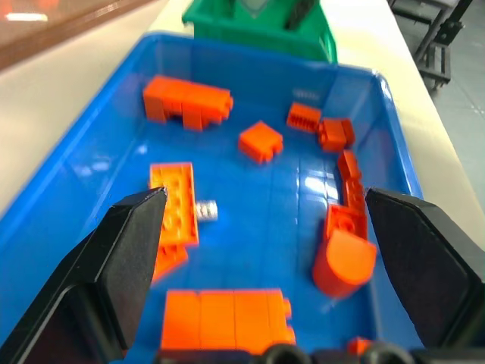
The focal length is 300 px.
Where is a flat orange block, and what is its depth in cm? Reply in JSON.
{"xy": [173, 203], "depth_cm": 20.2}
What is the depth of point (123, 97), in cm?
23.5
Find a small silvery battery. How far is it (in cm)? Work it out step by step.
Pixel: (205, 210)
Opposite edges: (206, 201), (206, 221)
Apparent size = 221 - 201 = 20 px
Real size ≈ 1.4 cm
Distance = focal length · real size / apparent size = 300 · 1.4 / 20 = 21.0 cm
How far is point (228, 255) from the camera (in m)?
0.206
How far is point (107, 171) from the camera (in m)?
0.225
